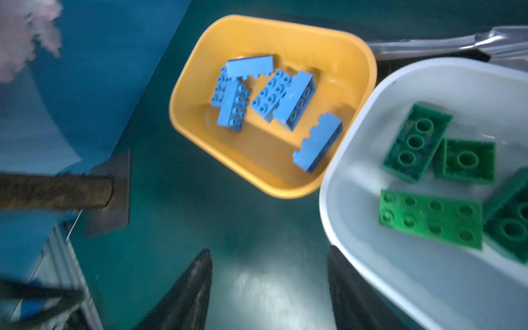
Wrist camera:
Tell me the move, in the camera's own directions (left/right, up/down, forward/back), that brings the yellow-orange plastic tub at (256,37) to where the light blue studded bricks at (295,100) is.
47 mm to the right, 91 mm down, 36 mm back
Would 200 mm of travel straight ahead put the fingertips further forward than the white plastic tub at (428,86)? Reply YES or NO.
YES
State whether the white plastic tub at (428,86) appears to the left or right of the gripper in the photo.
right
Avoiding the white plastic tub at (428,86): gripper up or down in frame?
down
